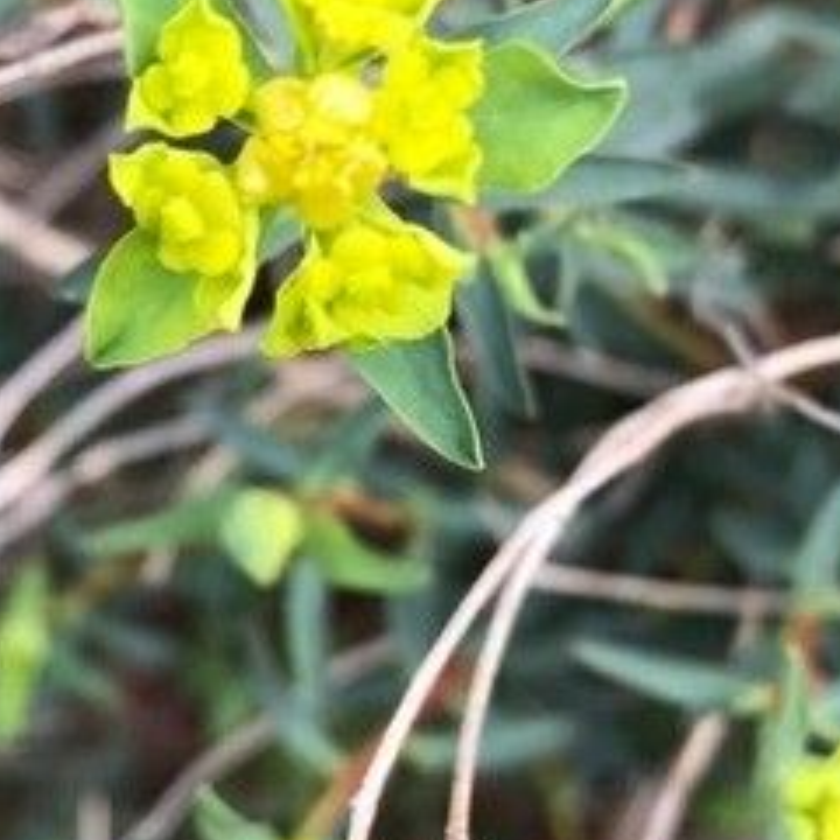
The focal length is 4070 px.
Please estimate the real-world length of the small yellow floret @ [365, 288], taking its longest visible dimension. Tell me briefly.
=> Approximately 1.1 cm.
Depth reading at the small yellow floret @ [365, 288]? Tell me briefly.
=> I'd say 21.9 cm.
